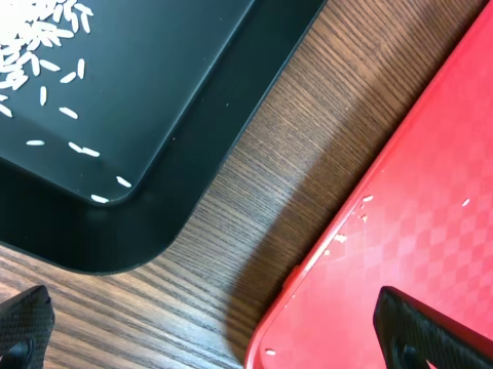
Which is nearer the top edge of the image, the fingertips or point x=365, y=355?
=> The fingertips are closer to the top edge than point x=365, y=355.
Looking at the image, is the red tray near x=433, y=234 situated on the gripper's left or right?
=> Right, no doubt.
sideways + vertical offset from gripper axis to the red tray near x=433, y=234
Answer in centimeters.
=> The gripper should go 13.5 centimeters right and 4.5 centimeters down.
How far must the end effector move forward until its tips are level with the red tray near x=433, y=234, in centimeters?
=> Still 10.1 centimeters.
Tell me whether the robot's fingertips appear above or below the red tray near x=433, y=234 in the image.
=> In the image, the robot's fingertips are below the red tray near x=433, y=234.
